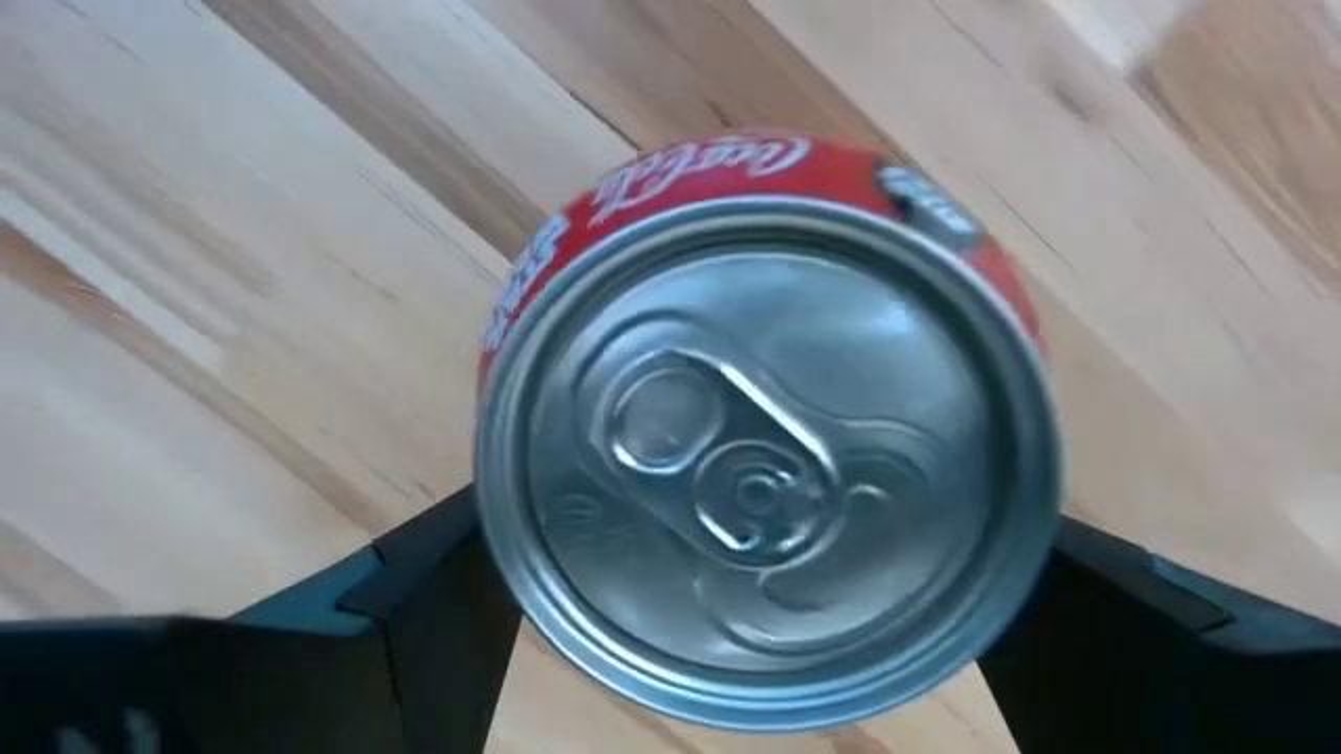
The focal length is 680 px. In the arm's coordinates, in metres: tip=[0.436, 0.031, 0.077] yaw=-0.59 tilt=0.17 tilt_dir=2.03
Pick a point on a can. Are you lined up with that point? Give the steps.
Can: at (770, 447)
Going straight down, the gripper lands at: (745, 493)
Offset right in the image ≈ 0.003 m
Offset up in the image ≈ 0.020 m
Image right, in the arm's axes = (cos(yaw), sin(yaw)) = (cos(-0.59), sin(-0.59)) = (0.831, -0.556)
Image up, in the arm's axes = (-sin(yaw), cos(yaw)) = (0.556, 0.831)
Move = offset right * image right + offset up * image up = 0.003 * (0.831, -0.556) + 0.020 * (0.556, 0.831) = (0.014, 0.015) m
Goal = tip + move = (0.436, 0.031) + (0.014, 0.015) = (0.450, 0.046) m
Length of the move = sqrt(0.014^2 + 0.015^2) = 0.021 m
Lined up (within 0.02 m)? 0.021 >= 0.02, so no
